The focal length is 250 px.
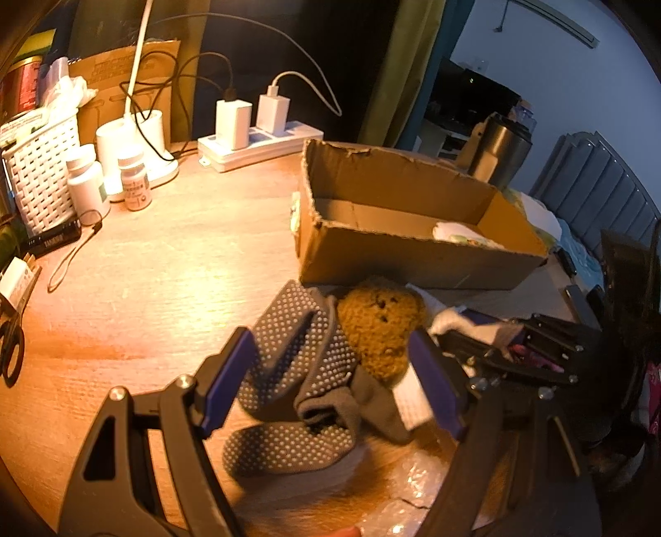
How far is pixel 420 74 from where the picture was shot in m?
0.711

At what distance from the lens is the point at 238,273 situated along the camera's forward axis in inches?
7.32

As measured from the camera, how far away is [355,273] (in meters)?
0.184

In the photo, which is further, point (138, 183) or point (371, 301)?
point (138, 183)

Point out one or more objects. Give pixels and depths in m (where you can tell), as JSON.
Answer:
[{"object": "brown fuzzy plush", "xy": [379, 330], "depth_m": 0.145}, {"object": "steel tumbler", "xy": [499, 153], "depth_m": 0.306}, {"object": "torn cardboard box", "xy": [413, 264], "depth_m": 0.179}, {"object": "white woven basket", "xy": [41, 174]}]

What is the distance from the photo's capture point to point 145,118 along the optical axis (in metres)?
0.200

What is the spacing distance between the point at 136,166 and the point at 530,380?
33.8 centimetres

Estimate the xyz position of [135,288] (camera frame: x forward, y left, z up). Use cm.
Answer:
(15.0, 14.5, -1.6)

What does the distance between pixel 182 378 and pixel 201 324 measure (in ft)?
0.286

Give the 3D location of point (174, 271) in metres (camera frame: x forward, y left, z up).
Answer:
(0.170, 0.119, -0.003)

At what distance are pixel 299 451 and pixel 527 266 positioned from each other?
26.0cm

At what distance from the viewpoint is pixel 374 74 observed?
69.8cm

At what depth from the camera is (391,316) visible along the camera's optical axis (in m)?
0.154

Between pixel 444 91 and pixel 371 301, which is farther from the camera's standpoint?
pixel 444 91

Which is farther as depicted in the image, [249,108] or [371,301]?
[249,108]

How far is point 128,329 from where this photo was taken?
5.06 inches

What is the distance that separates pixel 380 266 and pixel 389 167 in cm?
13.2

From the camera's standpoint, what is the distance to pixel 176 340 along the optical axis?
0.448 feet
